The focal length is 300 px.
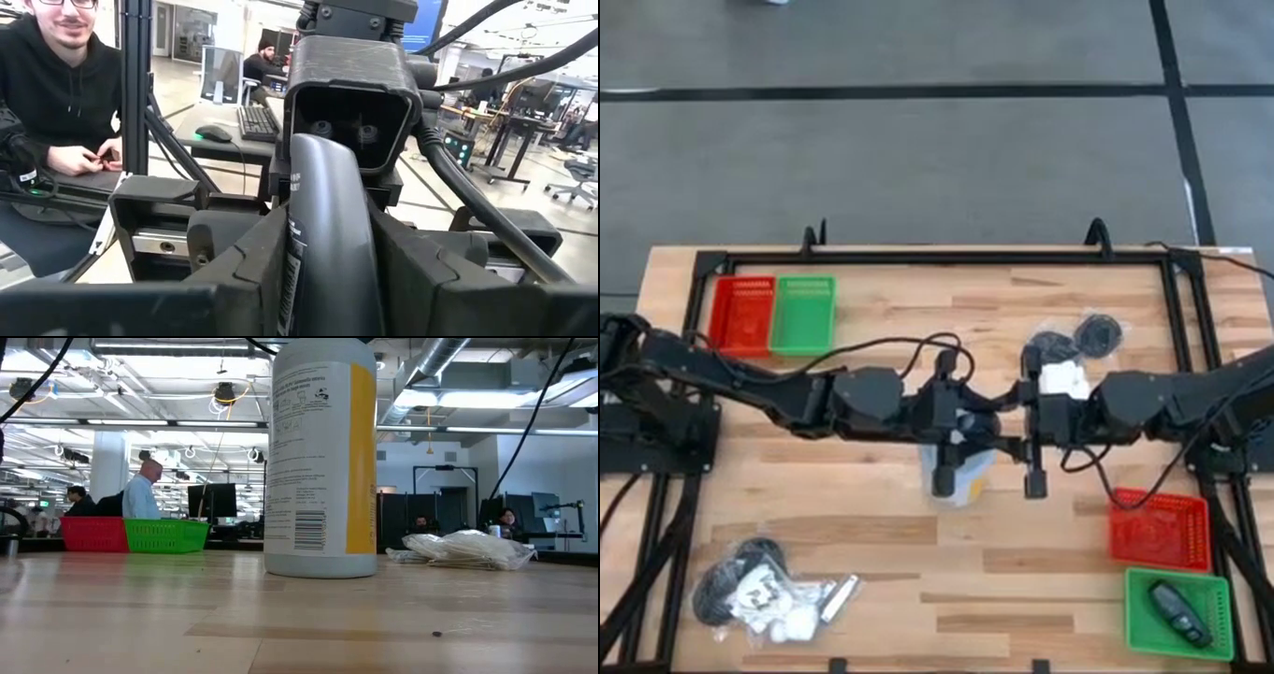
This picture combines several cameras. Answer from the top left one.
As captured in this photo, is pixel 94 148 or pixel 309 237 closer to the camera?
pixel 309 237

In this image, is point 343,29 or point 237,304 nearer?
point 237,304

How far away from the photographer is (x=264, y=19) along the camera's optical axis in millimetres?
3580

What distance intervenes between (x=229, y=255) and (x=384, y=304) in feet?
0.151

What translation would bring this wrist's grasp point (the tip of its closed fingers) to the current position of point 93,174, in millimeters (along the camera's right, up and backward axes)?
(-437, 5, -514)

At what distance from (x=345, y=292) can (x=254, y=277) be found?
2.5 cm

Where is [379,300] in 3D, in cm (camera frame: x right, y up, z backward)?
(2.0, -3.4, -7.7)

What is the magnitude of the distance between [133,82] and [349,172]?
0.532 metres

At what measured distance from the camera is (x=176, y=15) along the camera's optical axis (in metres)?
3.993

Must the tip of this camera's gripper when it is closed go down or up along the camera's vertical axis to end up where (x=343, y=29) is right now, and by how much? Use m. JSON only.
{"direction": "up", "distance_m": 0.094}

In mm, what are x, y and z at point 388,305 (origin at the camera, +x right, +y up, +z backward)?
(25, -39, -86)

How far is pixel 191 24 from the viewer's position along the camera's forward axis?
402.7 cm

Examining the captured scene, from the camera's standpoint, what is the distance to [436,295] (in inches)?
2.42

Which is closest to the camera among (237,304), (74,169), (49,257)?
(237,304)

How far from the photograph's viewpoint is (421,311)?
0.068 metres

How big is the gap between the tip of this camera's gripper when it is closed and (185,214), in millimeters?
59

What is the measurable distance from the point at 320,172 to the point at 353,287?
0.102ft

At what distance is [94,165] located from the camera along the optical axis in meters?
0.633

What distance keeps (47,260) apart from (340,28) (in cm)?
54.1

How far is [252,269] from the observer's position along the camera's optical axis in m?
0.064

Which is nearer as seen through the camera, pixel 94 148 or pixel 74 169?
pixel 74 169

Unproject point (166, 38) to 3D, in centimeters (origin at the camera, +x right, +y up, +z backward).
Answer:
(-177.9, 175.3, -403.1)

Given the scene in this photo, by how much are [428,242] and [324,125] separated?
2.67 inches

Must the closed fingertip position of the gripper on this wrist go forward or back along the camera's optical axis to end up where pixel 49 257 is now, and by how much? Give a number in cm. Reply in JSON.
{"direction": "forward", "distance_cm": 35.2}

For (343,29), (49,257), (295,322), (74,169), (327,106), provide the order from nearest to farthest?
(295,322) < (327,106) < (343,29) < (49,257) < (74,169)

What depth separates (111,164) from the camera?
64.8 cm

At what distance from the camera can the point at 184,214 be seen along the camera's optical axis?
12.4 cm
